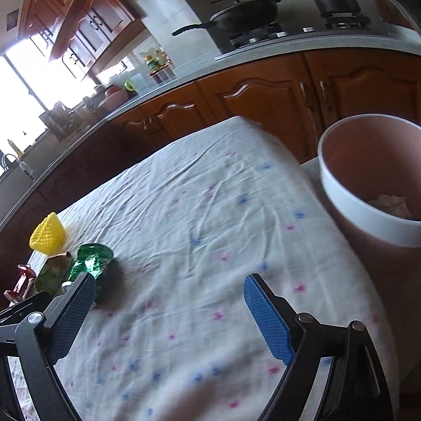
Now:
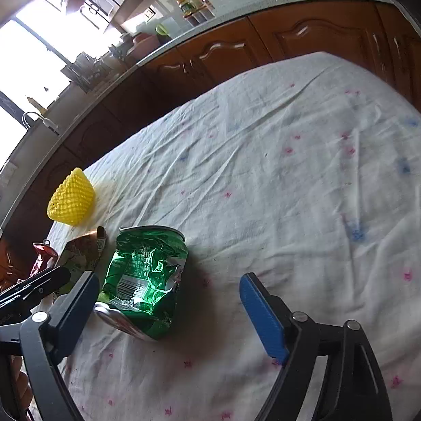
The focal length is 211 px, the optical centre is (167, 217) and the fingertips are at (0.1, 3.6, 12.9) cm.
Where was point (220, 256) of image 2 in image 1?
[129, 260]
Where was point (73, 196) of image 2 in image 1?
[49, 232]
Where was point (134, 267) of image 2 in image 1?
[85, 268]
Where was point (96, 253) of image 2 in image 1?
[65, 266]
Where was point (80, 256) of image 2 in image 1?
[55, 268]
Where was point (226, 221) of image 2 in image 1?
[135, 243]
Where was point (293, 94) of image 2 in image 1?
[193, 161]
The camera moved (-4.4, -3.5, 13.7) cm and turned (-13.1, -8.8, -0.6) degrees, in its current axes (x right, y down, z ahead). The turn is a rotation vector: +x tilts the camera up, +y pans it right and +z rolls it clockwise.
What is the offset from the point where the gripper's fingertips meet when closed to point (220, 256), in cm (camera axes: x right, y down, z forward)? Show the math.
Match in image 1: (129, 260)
Lens distortion: small
Corrected for the turn = (129, 260) rotated by (13.1, 8.8, 0.6) degrees = (162, 211)
Parallax in x = 162 − 220 = -58 px
Pixels from centre = 162 − 167 = -5 px
Depth = (focal length × move right − pixels from centre × move ahead) / parallax = (211 × (-4.4) − (-5) × 13.7) / (-58) = (-928.4 − (-68.5)) / (-58) = -859.9 / (-58) = 14.8 cm
Right of the camera = (x − centre x) × depth / focal length = (220 − 167) × 14.8 / 211 = 3.7 cm
Down from the camera = (y − centre y) × depth / focal length = (256 − 217) × 14.8 / 211 = 2.7 cm
Offset = (right, down, depth) − fingertips = (3.7, 2.7, 14.8) − (0.1, 3.6, 12.9) = (3.6, -0.9, 1.9) cm
Would closing now pinch that exact spot? no
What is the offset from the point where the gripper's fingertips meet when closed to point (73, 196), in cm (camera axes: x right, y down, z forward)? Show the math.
Match in image 1: (49, 232)
Lens distortion: too large to triangulate
Estimated depth ≈ 32.8 cm
Right of the camera ≈ -15.9 cm
Down from the camera ≈ -3.5 cm
Offset = (right, down, depth) − fingertips = (-15.9, -3.5, 32.8) − (0.1, 3.6, 12.9) = (-16.0, -7.1, 19.9) cm
Would closing now pinch that exact spot? no
